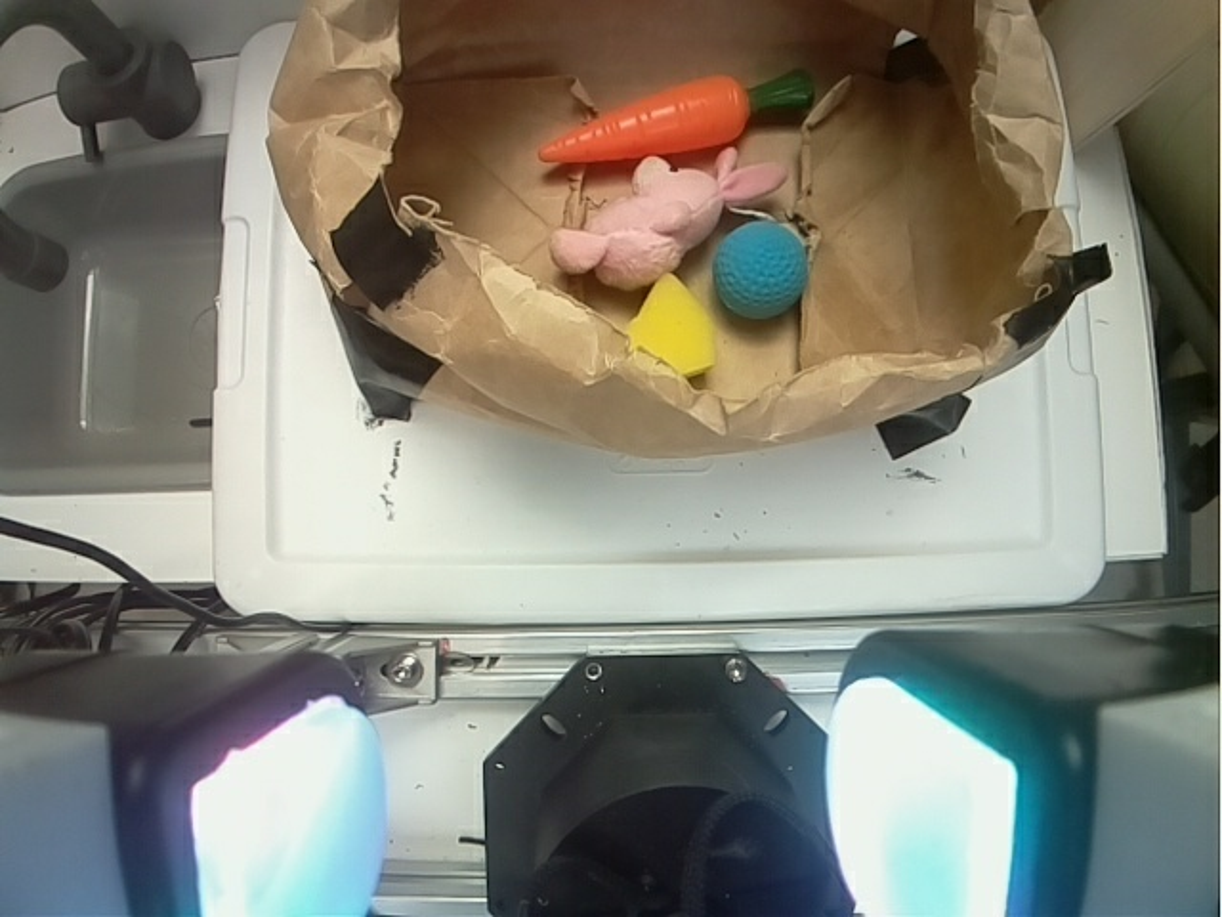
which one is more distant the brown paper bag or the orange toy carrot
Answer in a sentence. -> The orange toy carrot is deeper.
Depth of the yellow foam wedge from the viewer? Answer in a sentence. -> The depth is 0.262 m.
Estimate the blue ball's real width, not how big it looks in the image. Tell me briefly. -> Around 0.039 m across.
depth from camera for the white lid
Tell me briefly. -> Approximately 0.283 m.
